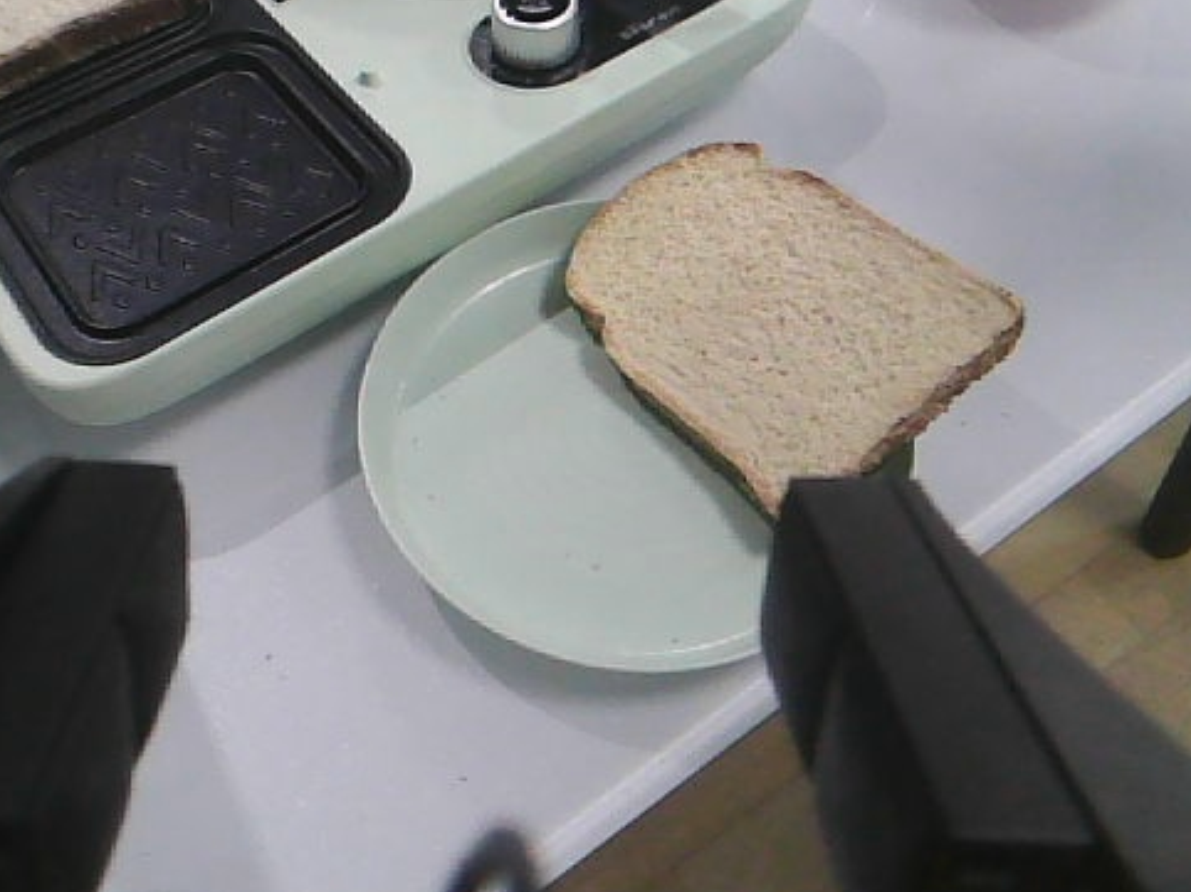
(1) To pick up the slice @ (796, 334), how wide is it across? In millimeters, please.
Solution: 136 millimeters
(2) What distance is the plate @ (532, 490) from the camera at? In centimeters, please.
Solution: 40.8 centimeters
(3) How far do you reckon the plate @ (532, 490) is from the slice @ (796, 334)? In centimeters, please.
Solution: 10.6 centimeters
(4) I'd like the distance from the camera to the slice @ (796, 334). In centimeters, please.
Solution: 41.9 centimeters
